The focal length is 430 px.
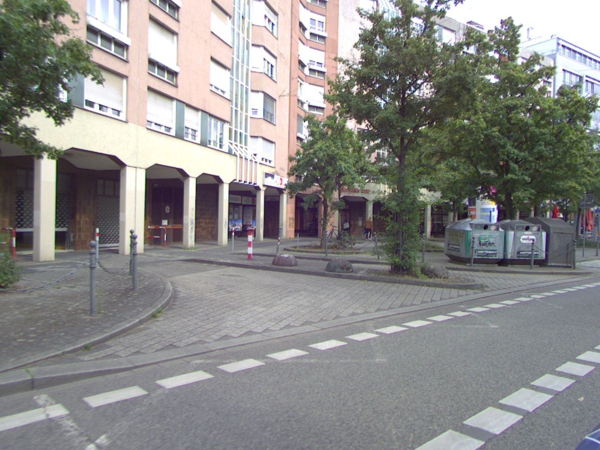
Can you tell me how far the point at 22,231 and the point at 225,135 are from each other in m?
11.0

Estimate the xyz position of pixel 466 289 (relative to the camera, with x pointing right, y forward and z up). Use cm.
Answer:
(394, 1097, -149)

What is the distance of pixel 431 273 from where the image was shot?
12104 mm

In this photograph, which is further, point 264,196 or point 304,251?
point 264,196

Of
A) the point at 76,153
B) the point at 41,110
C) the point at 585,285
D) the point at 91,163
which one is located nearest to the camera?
the point at 41,110

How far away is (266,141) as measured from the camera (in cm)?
2714

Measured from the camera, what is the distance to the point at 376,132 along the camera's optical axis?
11.7m

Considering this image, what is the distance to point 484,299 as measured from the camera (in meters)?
9.57

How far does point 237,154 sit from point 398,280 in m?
13.9

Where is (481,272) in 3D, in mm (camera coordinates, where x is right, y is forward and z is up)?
(5774, 14717, -1465)

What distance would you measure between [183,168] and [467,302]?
13.0 m

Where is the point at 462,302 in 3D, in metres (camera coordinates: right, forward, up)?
(3.27, 9.31, -1.53)

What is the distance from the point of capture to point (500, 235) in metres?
16.4

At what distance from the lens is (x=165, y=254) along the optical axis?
51.4 feet

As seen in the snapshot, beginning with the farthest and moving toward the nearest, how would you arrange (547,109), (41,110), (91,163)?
(547,109)
(91,163)
(41,110)

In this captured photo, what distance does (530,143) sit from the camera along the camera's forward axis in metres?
18.1

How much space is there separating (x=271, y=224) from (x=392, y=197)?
2219 centimetres

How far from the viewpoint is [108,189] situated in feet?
58.9

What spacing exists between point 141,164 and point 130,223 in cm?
218

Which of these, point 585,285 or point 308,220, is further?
point 308,220

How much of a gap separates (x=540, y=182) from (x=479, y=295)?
1048cm

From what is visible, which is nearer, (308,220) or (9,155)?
(9,155)

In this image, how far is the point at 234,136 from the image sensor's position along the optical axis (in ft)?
78.5
